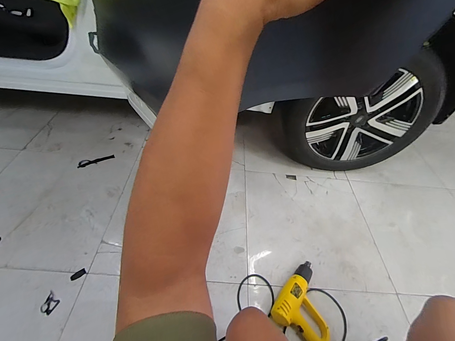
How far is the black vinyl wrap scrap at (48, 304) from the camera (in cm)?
81.3
